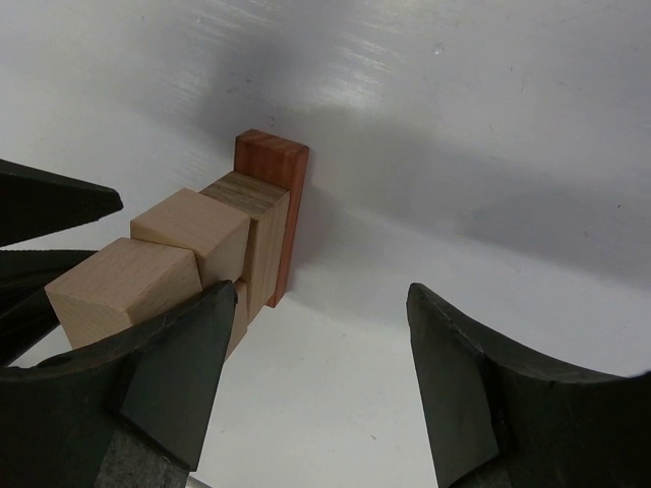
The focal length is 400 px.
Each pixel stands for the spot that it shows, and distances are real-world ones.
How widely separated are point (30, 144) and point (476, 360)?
277mm

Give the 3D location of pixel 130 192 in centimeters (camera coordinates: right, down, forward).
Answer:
(-11.7, -2.8, 22.8)

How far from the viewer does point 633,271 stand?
0.156m

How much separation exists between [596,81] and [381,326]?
0.469 feet

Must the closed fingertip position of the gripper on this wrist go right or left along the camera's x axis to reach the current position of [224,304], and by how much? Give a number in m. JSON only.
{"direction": "left", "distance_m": 0.032}

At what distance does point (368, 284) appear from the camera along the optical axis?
20.3 centimetres

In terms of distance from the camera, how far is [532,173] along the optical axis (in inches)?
5.96

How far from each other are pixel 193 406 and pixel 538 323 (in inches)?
5.95

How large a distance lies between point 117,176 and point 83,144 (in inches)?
0.97

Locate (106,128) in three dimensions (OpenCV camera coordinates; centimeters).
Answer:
(-12.1, -6.0, 21.1)

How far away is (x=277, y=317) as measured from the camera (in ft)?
0.782

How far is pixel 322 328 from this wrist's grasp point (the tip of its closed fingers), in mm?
87

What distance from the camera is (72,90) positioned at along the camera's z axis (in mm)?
207

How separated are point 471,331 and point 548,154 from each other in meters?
0.087

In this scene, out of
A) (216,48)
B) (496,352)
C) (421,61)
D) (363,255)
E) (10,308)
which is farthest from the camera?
(363,255)

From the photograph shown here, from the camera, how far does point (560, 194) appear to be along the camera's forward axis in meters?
0.152

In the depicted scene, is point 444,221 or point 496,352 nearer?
point 496,352

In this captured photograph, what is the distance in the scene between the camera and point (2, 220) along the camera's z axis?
14.0cm

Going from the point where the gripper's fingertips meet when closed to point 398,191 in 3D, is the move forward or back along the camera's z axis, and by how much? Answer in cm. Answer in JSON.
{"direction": "forward", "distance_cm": 2.4}

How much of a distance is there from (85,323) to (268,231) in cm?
7.3

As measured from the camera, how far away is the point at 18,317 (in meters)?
0.125

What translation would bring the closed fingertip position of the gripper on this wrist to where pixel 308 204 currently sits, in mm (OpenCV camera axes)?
(-7, -36, 43)

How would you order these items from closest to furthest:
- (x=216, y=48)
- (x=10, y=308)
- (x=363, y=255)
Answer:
(x=10, y=308)
(x=216, y=48)
(x=363, y=255)

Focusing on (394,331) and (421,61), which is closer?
(421,61)

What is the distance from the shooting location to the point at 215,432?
334 mm

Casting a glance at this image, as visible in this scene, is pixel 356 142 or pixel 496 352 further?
pixel 356 142

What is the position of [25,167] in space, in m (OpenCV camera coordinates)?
(-0.106, -0.026, 0.136)
